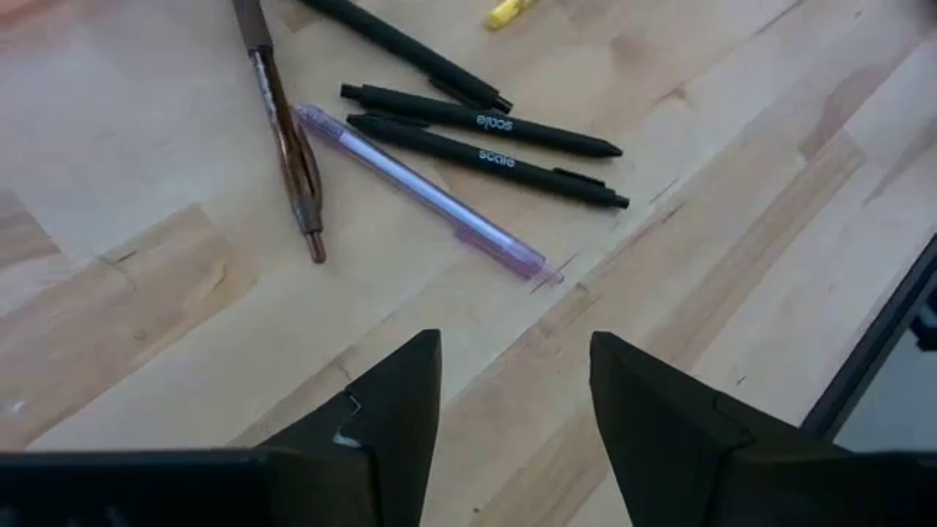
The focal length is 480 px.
Can you tell me the distance from the gripper's fingers to the brown pen at pixel (297, 160)? Report lengths in mm.
approximately 149 millimetres

tcp to the purple pen at pixel (479, 233) along the approach axis, how far
Report lengths in mm.
approximately 123 millimetres

